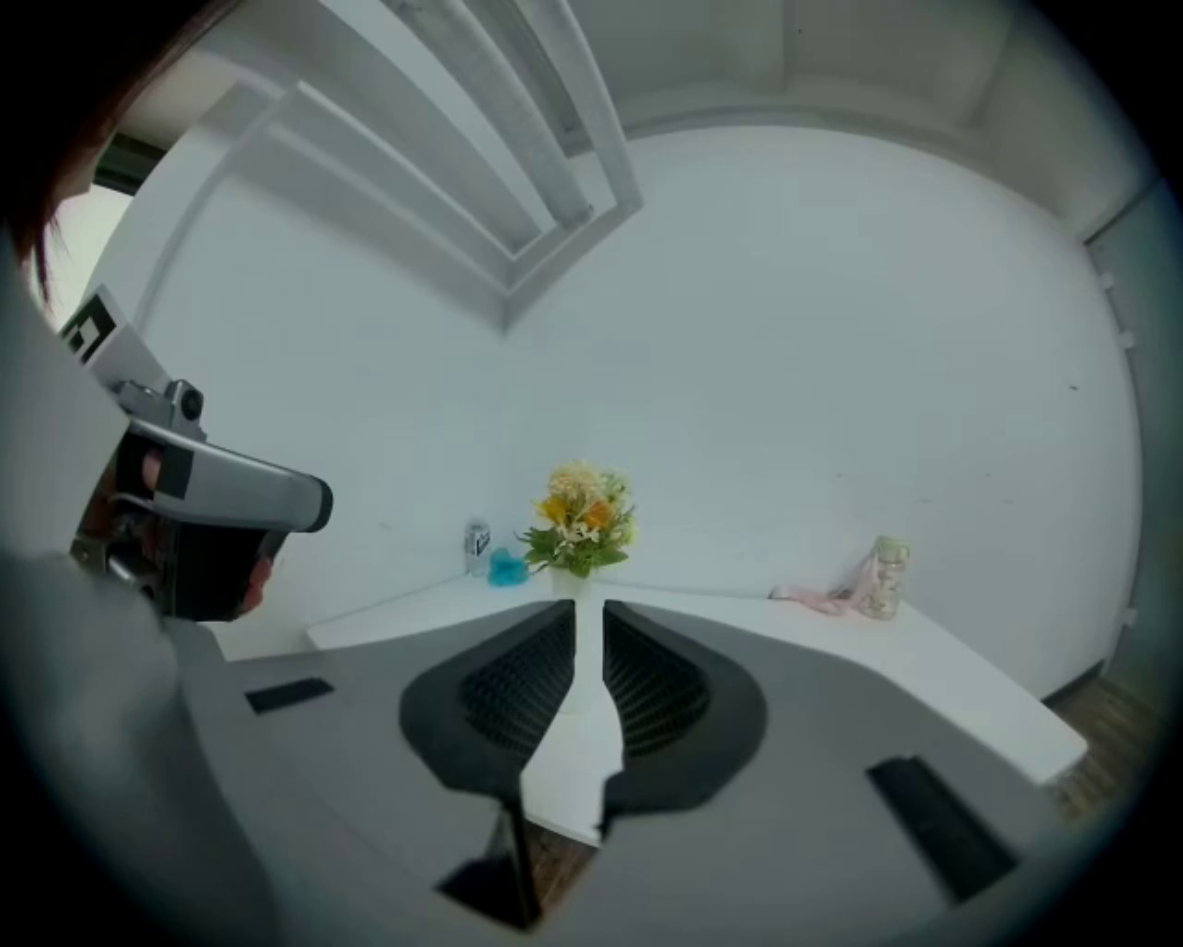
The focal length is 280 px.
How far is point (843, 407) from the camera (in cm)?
55.4
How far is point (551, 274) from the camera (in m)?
0.880
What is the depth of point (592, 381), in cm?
80.7
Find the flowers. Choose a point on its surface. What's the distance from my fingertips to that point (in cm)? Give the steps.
Where the fingertips would meet: at (575, 599), depth: about 10.7 cm
Flowers: at (581, 522), depth: about 28.3 cm
Forward = object depth - fingertip depth = 28.3 - 10.7 = 17.6 cm
Right of the fingertips: about -0.5 cm
Down from the fingertips: about 0.2 cm
Straight-line distance = sqrt(forward^2 + right^2 + down^2) = sqrt(17.6^2 + (-0.5)^2 + 0.2^2) = 17.6 cm
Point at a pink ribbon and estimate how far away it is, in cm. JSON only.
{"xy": [814, 600], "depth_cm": 54.9}
